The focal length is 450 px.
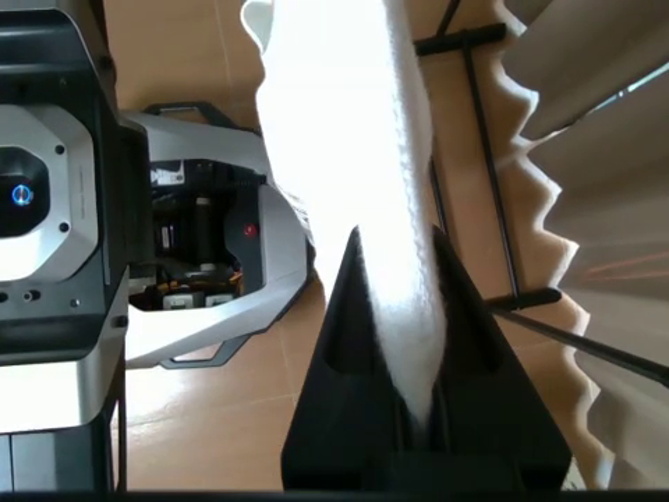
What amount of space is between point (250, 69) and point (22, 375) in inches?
38.99

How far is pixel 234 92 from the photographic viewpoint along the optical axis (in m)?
1.166

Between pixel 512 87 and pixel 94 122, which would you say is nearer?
pixel 94 122

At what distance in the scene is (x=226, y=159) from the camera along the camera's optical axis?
38.86 inches

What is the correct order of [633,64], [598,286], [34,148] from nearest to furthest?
[34,148], [633,64], [598,286]

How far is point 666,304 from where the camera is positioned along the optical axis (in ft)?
2.565

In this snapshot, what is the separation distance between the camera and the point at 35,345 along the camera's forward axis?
0.372 meters

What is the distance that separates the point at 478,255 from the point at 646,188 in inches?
18.66

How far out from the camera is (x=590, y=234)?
1.032m

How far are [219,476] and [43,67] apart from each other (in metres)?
1.212

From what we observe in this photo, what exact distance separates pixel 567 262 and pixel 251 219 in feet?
2.773

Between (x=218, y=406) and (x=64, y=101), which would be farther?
(x=218, y=406)

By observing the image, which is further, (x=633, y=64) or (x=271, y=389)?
(x=271, y=389)

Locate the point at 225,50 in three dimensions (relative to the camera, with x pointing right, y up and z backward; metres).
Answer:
(-0.280, 0.513, -1.161)

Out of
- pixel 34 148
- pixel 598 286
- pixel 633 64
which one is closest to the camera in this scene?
pixel 34 148

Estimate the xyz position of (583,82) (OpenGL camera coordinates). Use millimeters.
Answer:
(551, 373, -956)

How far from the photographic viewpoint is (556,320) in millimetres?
1209

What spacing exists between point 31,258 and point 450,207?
103.9 centimetres

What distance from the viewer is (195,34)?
1.161m

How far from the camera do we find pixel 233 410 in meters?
1.286

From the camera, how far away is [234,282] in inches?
41.26

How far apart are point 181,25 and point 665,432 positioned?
1.439m

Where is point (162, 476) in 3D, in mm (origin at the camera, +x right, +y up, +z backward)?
(-488, -639, -1293)
